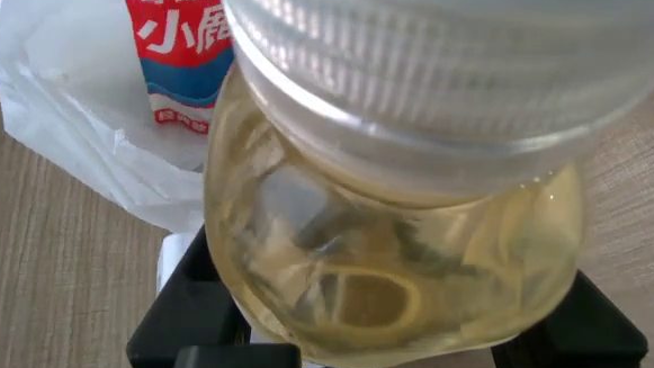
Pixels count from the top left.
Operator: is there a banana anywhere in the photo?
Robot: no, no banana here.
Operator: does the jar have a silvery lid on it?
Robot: yes, there's a silvery ridged lid on top of the jar.
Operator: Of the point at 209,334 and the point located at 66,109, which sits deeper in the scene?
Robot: point located at 66,109
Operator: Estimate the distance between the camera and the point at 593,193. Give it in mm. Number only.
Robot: 314
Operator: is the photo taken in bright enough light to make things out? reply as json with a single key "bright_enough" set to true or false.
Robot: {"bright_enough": true}
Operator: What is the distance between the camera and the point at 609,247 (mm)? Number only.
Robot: 303
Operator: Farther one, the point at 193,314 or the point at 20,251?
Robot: point at 20,251
